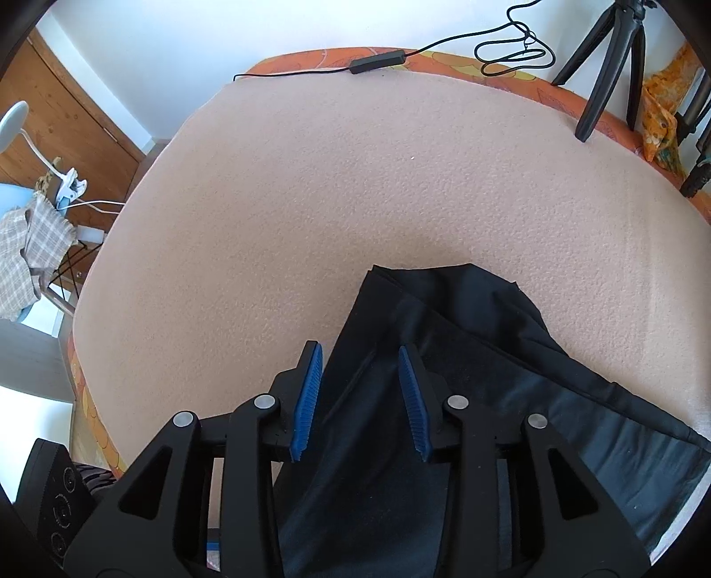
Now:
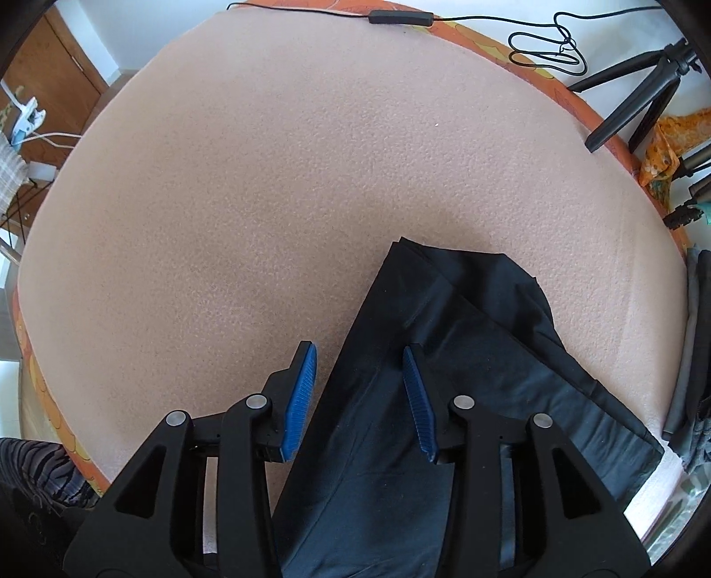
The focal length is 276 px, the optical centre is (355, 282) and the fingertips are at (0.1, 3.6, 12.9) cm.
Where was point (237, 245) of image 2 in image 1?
[250, 289]
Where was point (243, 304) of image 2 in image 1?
[255, 336]
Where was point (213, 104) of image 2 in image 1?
[226, 173]
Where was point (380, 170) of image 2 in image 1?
[361, 211]
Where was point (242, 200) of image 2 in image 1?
[252, 253]
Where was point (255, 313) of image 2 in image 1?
[264, 343]
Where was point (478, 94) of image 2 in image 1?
[454, 117]
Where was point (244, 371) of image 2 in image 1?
[256, 390]
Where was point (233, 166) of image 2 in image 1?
[245, 226]
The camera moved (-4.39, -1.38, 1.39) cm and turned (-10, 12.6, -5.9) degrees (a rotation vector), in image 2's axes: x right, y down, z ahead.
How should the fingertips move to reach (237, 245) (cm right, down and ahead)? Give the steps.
Same point in image 1: (250, 289)
Lens distortion: small
Corrected for the turn = (250, 289) rotated by (10, -12.6, 5.9) degrees = (173, 222)
Disparity in x = 173 - 237 = -64 px
Pixels from centre = 173 - 355 = -182 px
Depth = (focal length * move right - pixels from centre * move ahead) / disparity = (276 * (-4.39) - (-182) * 1.39) / (-64) = (-1211.64 - (-252.98)) / (-64) = -958.66 / (-64) = 15.0 cm
Right of the camera ~ -6.9 cm
Down from the camera ~ -2.2 cm
Offset = (right, down, depth) - fingertips = (-6.9, -2.2, 15.0) - (0.1, 3.6, 12.9) = (-7.0, -5.8, 2.1) cm
Is that point where the fingertips would close? no
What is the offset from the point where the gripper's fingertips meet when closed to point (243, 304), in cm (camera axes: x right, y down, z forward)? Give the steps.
Same point in image 1: (255, 336)
Lens distortion: small
Corrected for the turn = (255, 336) rotated by (10, -12.6, 5.9) degrees = (178, 276)
Disparity in x = 178 - 243 = -65 px
Pixels from centre = 178 - 355 = -177 px
Depth = (focal length * move right - pixels from centre * move ahead) / disparity = (276 * (-4.39) - (-177) * 1.39) / (-65) = (-1211.64 - (-246.03)) / (-65) = -965.61 / (-65) = 14.9 cm
Right of the camera ~ -6.4 cm
Down from the camera ~ 1.2 cm
Offset = (right, down, depth) - fingertips = (-6.4, 1.2, 14.9) - (0.1, 3.6, 12.9) = (-6.5, -2.4, 2.0) cm
Is that point where the fingertips would close? no
